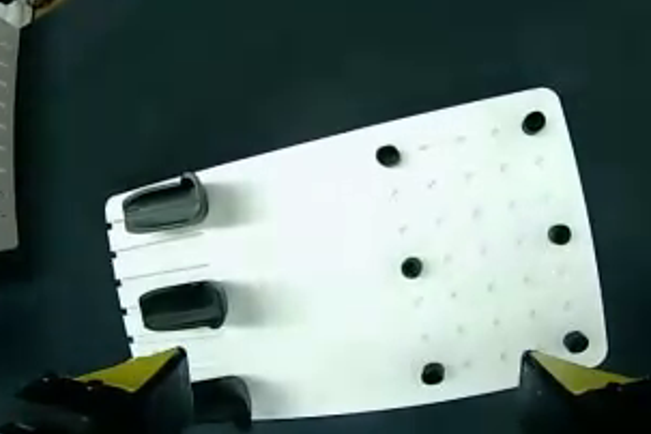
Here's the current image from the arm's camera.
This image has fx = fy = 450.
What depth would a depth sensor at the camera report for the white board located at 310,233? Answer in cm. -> 25.2
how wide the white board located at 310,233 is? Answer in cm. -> 15.6
